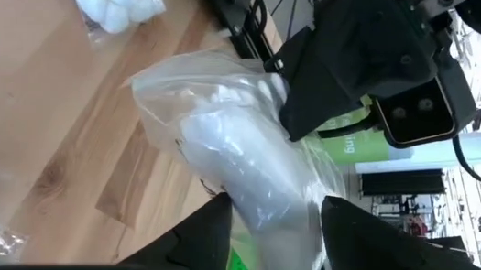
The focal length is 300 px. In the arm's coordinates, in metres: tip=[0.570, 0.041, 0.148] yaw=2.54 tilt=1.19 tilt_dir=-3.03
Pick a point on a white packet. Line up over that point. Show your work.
White packet: pixel (248, 185)
Where the gripper would land: (277, 203)
Gap right in the picture ≈ -0.008 m
Gap up in the picture ≈ 0.006 m
Picture right, in the arm's axes = (cos(yaw), sin(yaw)) = (cos(2.54), sin(2.54)) = (-0.824, 0.566)
Picture up, in the arm's axes = (-sin(yaw), cos(yaw)) = (-0.566, -0.824)
Move = gap right × picture right + gap up × picture up = -0.008 × (-0.824, 0.566) + 0.006 × (-0.566, -0.824) = (0.003, -0.009) m
Goal = tip + move = (0.570, 0.041) + (0.003, -0.009) = (0.573, 0.032) m
Distance to move = √(0.003² + (-0.009)²) = 0.009 m
Already lined up (within 0.02 m)? 0.009 < 0.02, so yes
